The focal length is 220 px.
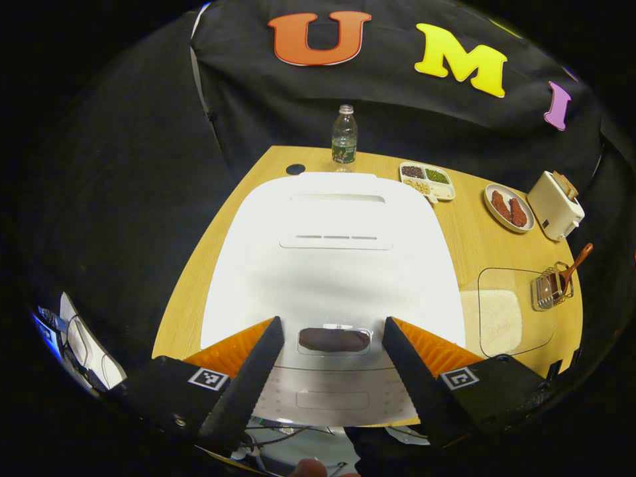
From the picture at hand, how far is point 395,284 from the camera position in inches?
6.44

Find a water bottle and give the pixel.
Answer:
(343, 138)

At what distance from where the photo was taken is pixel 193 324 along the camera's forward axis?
0.935 ft

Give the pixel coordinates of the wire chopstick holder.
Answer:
(552,289)

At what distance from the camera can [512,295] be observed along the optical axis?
0.846 ft

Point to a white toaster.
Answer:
(556, 205)

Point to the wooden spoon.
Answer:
(580,259)

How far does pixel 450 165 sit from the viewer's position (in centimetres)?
61.6

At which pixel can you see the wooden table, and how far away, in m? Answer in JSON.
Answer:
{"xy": [479, 232], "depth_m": 0.373}

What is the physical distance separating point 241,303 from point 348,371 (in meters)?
0.105

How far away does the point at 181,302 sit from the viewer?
0.310 meters

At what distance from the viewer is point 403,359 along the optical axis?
100 millimetres

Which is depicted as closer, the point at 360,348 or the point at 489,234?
the point at 360,348

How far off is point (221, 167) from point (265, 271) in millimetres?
778

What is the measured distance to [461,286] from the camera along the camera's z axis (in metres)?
0.300

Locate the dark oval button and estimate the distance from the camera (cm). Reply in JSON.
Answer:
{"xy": [334, 339], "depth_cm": 14.1}

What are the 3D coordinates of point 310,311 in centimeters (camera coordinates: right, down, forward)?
(-0.7, 6.5, 15.8)

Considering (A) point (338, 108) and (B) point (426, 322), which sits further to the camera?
(A) point (338, 108)

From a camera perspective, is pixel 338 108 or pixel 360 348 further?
pixel 338 108

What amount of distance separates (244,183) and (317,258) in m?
0.401

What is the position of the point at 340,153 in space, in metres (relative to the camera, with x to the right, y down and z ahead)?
(0.044, -0.208, 0.420)

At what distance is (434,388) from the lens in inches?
2.34

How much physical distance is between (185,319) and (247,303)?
237 millimetres
